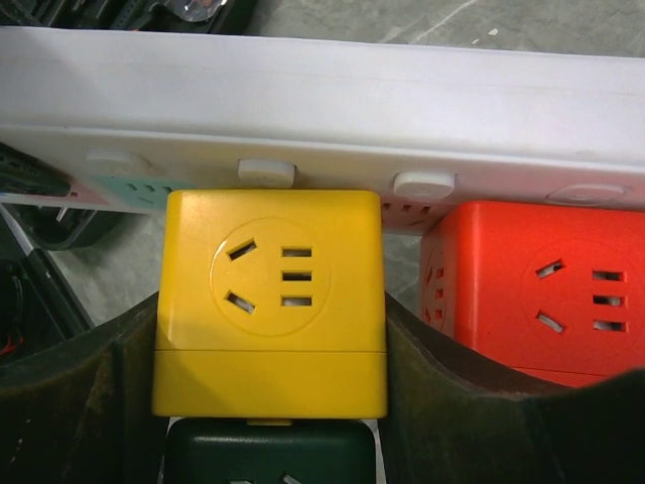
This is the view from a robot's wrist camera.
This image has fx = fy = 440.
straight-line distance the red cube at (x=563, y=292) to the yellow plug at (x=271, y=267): 7.5 centimetres
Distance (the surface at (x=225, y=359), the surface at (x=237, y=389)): 0.8 centimetres
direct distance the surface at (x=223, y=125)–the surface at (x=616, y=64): 9.6 centimetres
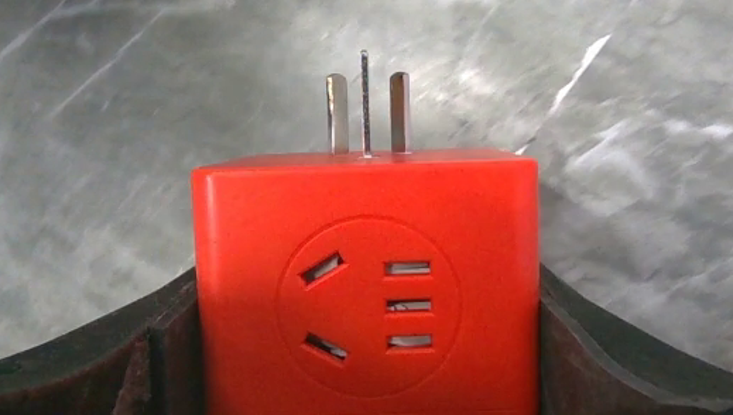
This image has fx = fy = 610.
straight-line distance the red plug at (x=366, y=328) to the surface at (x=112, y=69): 16.0 centimetres
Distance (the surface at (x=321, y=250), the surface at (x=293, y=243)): 0.5 centimetres
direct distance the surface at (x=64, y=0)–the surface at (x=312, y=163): 16.1 centimetres
